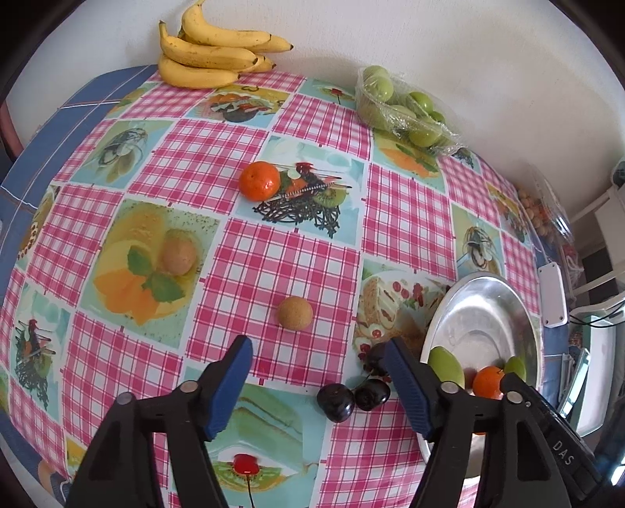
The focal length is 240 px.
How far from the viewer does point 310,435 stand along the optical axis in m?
0.157

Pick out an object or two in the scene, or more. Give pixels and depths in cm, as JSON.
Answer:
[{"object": "checked counter", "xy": [274, 270], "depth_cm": 19.5}]

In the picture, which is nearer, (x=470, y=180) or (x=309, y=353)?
(x=309, y=353)

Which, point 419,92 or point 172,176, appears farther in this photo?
point 419,92

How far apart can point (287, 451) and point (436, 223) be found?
11.22 inches

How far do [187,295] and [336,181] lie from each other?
7.27 inches

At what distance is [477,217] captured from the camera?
0.294 metres

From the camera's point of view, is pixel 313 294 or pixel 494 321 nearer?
pixel 313 294

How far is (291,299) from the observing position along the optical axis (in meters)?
0.172

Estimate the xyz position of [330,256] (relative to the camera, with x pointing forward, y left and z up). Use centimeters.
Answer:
(21.1, -1.2, 1.7)

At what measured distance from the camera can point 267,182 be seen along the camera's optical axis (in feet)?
0.625

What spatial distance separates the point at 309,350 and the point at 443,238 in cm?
20.4

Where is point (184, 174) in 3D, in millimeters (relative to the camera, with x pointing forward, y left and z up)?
(202, 136, 103)

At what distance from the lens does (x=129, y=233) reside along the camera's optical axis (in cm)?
17.0

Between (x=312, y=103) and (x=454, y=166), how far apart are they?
256mm

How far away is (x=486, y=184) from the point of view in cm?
34.9

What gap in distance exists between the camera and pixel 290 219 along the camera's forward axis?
0.214 metres

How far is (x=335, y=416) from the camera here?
0.486ft
